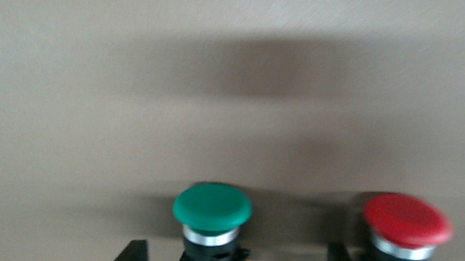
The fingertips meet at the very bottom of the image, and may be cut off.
In the tool frame, the red-capped button at x=406, y=238 is offset from the fingertips by 7.9 centimetres to the right, 1.1 centimetres up and 0.9 centimetres back.
